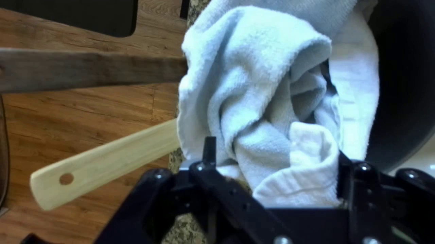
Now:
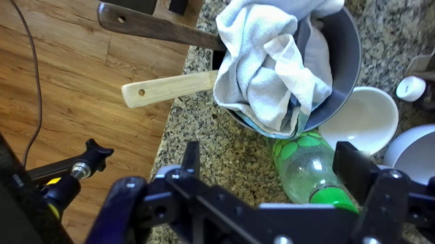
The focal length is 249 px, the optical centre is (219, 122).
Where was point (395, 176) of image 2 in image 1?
on the gripper
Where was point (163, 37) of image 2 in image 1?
[89, 83]
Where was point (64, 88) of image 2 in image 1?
[90, 113]
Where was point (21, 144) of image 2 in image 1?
hidden
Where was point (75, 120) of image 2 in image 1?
[105, 143]
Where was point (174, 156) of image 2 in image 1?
hidden
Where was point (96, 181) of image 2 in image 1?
hidden
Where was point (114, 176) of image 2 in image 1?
hidden
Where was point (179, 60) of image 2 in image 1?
hidden
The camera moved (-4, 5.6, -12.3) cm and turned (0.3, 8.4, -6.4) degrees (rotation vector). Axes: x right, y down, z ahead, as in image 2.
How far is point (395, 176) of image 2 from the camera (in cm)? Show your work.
In image 1: it moves with the camera, so can't triangulate
Depth ≈ 11.3 cm
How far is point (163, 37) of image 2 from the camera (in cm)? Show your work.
In image 1: (89, 83)
Lens distortion: small
Corrected for the turn = (89, 83) rotated by (-0.3, -8.4, 6.4) degrees = (44, 63)
Disparity in x = 44 − 163 = -119 px
Pixels from centre = 44 − 219 = -175 px
Depth = (focal length × move right − pixels from centre × move ahead) / disparity = (249 × (-4) − (-175) × (-12.3)) / (-119) = (-996 − 2152.5) / (-119) = -3148.5 / (-119) = 26.5 cm
